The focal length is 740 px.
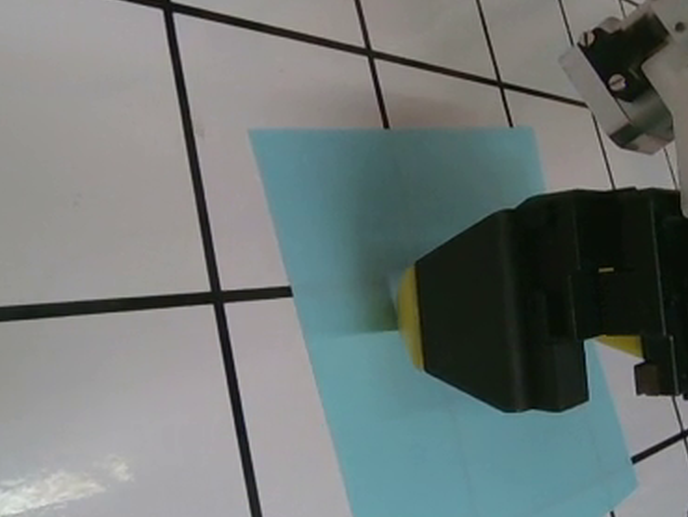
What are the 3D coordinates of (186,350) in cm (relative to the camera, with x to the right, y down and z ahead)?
(-4.6, 2.7, 21.4)

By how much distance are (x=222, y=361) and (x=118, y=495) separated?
5.0 centimetres

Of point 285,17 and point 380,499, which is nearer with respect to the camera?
point 380,499

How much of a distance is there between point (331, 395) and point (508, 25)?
0.256m

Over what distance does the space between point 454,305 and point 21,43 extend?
0.150 meters

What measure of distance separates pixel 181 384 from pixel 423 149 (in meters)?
0.161

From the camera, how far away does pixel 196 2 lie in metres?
0.252

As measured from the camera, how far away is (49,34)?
209mm

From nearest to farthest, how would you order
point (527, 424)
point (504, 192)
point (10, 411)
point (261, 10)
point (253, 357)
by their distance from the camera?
point (10, 411) → point (253, 357) → point (261, 10) → point (527, 424) → point (504, 192)

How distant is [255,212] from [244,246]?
0.045 feet

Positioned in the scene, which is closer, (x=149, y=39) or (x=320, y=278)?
(x=149, y=39)

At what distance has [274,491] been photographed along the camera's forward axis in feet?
0.727

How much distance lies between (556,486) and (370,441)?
11.4 centimetres

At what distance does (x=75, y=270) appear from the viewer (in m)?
0.196

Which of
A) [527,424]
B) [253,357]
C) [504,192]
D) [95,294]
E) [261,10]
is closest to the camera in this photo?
[95,294]

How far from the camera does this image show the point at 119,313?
0.664 feet

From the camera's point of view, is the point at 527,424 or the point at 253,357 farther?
the point at 527,424

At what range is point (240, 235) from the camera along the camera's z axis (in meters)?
0.239

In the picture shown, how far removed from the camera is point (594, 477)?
0.346 metres

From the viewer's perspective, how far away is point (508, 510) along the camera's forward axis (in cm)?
29.6

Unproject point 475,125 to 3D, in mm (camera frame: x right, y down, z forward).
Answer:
(63, -64, 356)

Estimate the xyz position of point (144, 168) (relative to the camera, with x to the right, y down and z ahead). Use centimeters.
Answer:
(-6.0, -2.7, 22.0)

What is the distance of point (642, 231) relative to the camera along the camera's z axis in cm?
21.0
